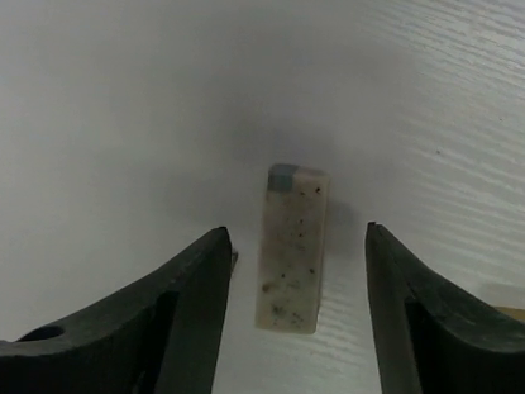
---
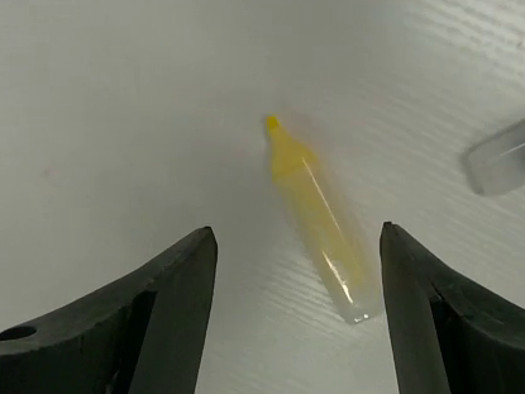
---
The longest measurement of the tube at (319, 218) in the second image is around 11 cm.
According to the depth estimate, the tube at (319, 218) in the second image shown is 23 cm from the camera.
